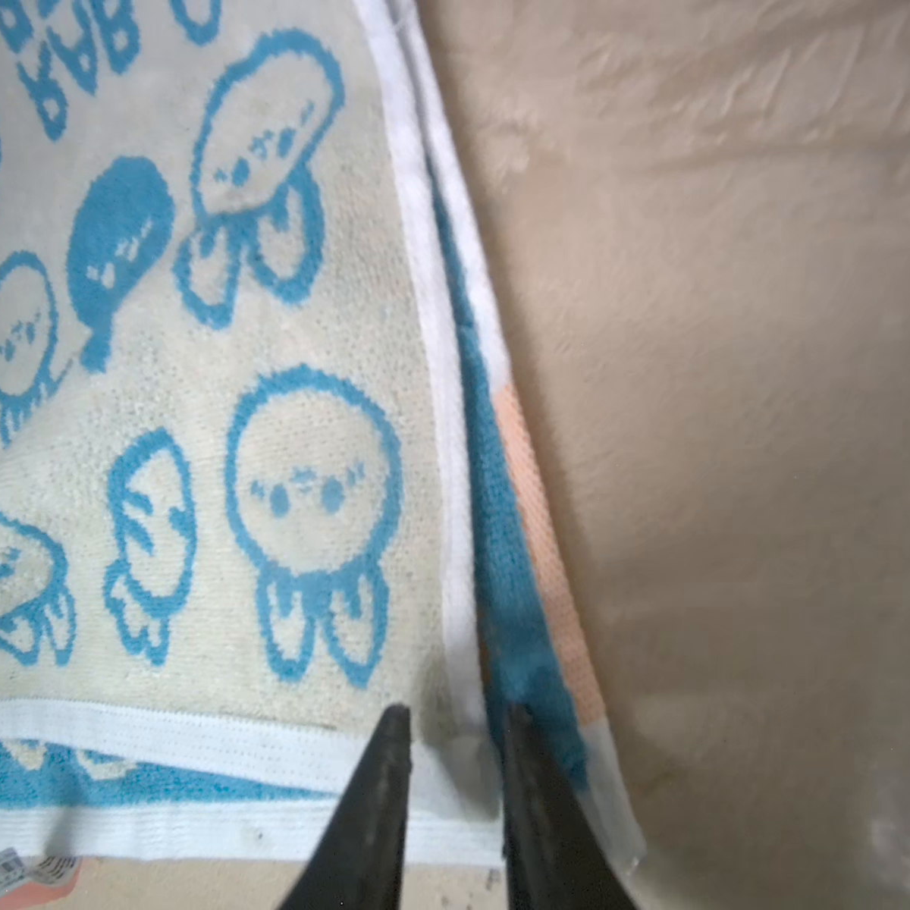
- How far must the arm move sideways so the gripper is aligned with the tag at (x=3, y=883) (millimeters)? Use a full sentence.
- Taken left-right from the claw, the tag at (x=3, y=883) is located 134 millimeters left.
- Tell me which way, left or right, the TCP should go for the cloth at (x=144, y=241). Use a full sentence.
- With respect to the fingers, the cloth at (x=144, y=241) is located on the left.
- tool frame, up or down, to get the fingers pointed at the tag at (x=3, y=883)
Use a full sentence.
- To aim directly at the tag at (x=3, y=883), the end effector must shift, in its own frame, down.
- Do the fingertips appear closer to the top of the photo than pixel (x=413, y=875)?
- Yes.
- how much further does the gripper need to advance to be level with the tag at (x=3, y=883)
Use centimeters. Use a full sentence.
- Depth-wise, along the approach, the tag at (x=3, y=883) lies in front of the fingers by 2.2 centimeters.
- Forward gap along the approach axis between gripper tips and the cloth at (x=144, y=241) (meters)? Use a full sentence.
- In the gripper's forward direction, the gap from the tips to the cloth at (x=144, y=241) measures 0.087 meters.
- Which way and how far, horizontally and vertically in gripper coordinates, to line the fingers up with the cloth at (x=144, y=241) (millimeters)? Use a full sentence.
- The sideways and vertical offset from the gripper's axis to the cloth at (x=144, y=241) is 83 millimeters left and 72 millimeters up.
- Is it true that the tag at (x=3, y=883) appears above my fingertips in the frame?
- No.
